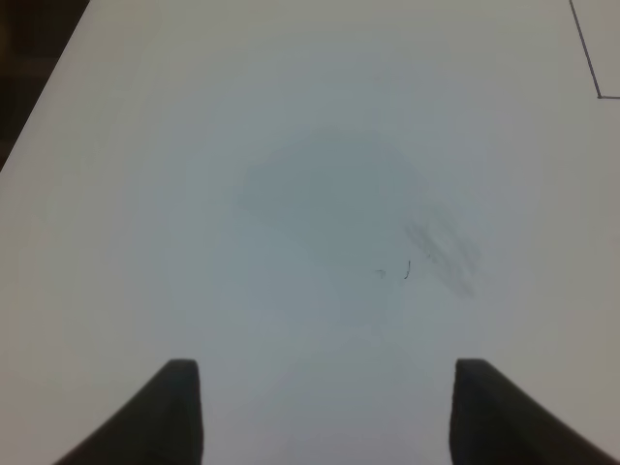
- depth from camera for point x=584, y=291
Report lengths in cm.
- approximately 39.6 cm
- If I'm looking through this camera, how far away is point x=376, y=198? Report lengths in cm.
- approximately 44.1 cm
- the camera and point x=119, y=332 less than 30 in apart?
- yes
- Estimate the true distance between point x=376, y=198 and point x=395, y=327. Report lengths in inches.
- approximately 4.2 in
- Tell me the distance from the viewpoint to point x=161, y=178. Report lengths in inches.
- approximately 17.9 in
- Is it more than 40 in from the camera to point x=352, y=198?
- no
